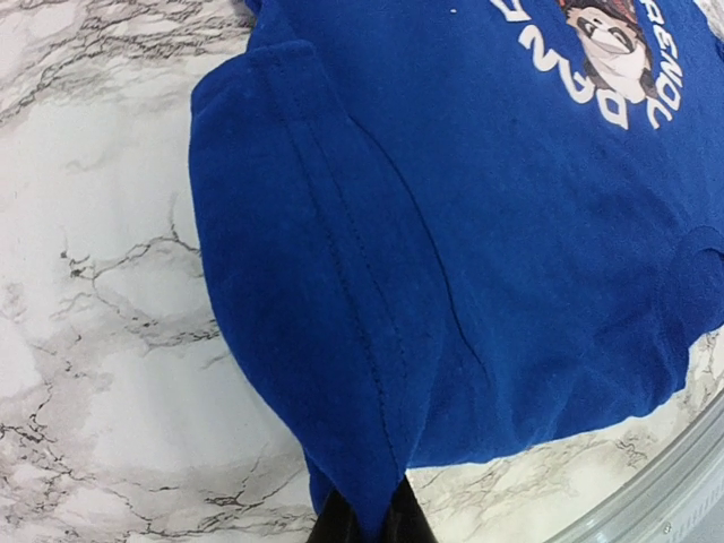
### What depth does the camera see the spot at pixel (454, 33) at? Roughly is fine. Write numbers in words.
Fifteen centimetres

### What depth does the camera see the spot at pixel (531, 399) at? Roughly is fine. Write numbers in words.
Fifteen centimetres

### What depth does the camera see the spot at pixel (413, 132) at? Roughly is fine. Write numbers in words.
Fifteen centimetres

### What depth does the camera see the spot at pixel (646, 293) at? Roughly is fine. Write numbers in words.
Eighteen centimetres

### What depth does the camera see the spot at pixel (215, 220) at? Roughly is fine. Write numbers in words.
Eleven centimetres

